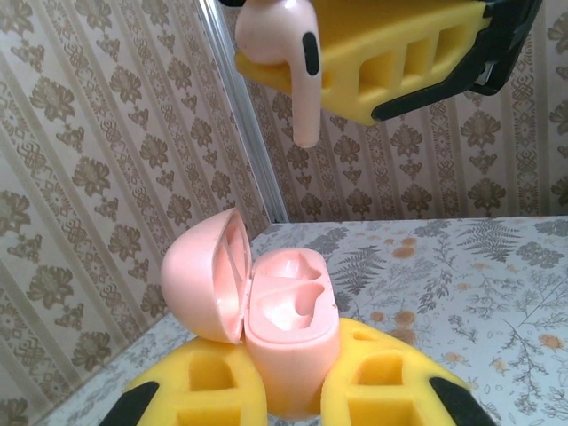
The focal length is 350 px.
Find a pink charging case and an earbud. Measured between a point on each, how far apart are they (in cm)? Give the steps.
Pink charging case: at (290, 314), depth ≈ 8.0 cm
Earbud: at (277, 33), depth ≈ 6.5 cm
Gap in the image plane ≈ 5.7 cm
Depth gap = 8.0 - 6.5 = 1.5 cm
Straight-line distance = √(gap in the image plane² + depth gap²) = √(5.7² + 1.5²) = 5.9 cm
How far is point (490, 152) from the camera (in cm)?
66.6
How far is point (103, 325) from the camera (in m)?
0.620
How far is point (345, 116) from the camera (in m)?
0.090
